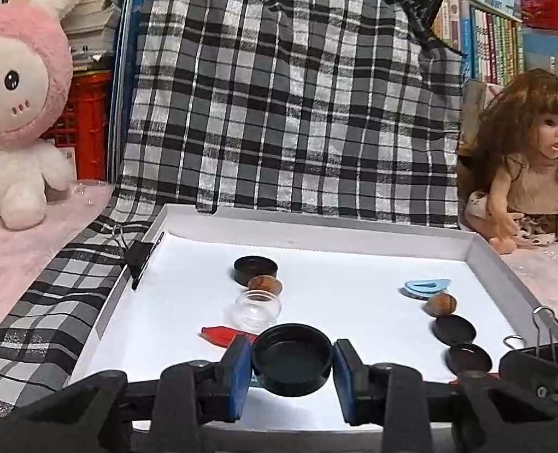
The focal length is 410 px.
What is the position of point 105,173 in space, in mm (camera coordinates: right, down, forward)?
(-211, -66, 463)

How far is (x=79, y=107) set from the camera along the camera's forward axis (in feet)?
1.380

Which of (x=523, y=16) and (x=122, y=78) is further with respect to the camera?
(x=523, y=16)

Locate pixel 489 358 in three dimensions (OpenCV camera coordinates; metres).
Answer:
(0.142, 0.088, 0.238)

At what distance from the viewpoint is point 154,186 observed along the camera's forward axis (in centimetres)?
41.0

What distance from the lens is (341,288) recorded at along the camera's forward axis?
312 millimetres

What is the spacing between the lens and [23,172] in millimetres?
354

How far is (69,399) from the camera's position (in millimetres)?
77

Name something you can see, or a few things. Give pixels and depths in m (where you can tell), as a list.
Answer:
- round black lid (292,358): 0.158 m
- white tray (495,265): 0.326 m
- hazelnut (441,305): 0.284 m
- glass jar (258,306)

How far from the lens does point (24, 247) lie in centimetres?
31.9

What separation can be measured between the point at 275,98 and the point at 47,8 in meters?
0.260

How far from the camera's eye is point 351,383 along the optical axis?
0.344 feet

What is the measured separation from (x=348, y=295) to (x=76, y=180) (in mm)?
352

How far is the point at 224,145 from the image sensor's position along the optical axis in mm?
428

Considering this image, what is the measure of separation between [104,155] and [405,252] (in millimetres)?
359

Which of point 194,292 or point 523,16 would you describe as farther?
point 523,16

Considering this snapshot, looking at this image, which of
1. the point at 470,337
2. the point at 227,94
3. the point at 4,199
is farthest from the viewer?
the point at 227,94

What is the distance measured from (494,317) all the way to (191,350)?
0.236m
